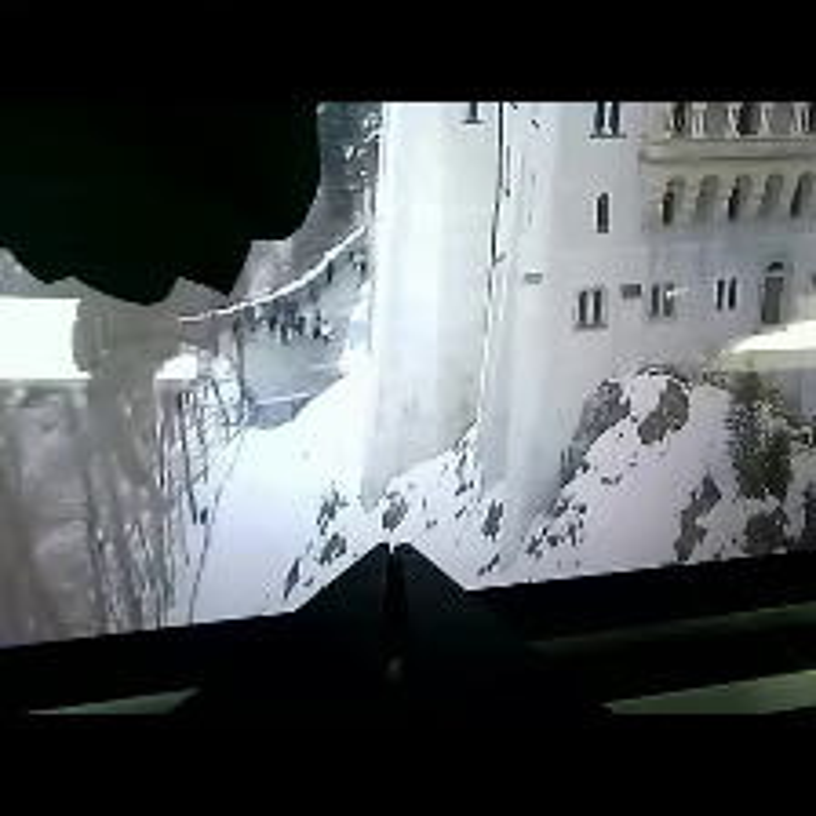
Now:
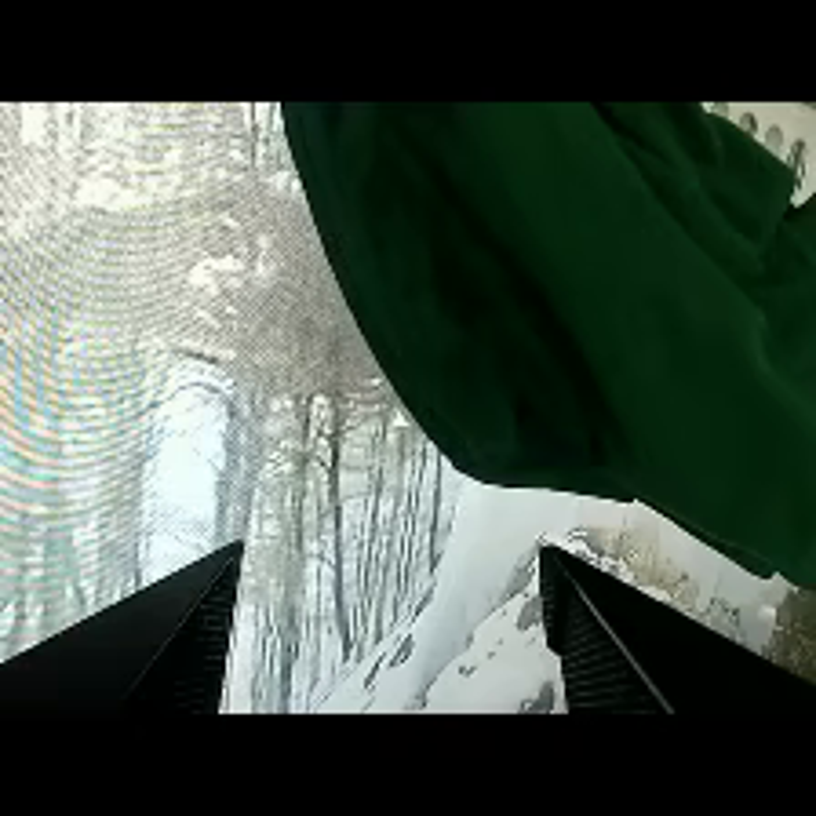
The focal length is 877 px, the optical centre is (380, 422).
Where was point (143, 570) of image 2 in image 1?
[225, 353]
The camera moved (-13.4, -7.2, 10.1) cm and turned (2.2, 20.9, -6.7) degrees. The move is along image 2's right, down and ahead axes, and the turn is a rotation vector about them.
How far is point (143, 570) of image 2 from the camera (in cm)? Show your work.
Same point in image 1: (225, 353)
Lens distortion: small
Without the rotation = (225, 353) rotated by (-2.2, -20.9, 6.7) degrees = (-134, 339)
Parallax in x = -134 - 143 = -277 px
Pixels from centre = -134 - 380 = -514 px
Depth = (focal length * move right - pixels from centre * move ahead) / parallax = (877 * (-13.4) - (-514) * 10.1) / (-277) = (-11751.8 - (-5191.4)) / (-277) = -6560.4 / (-277) = 23.7 cm
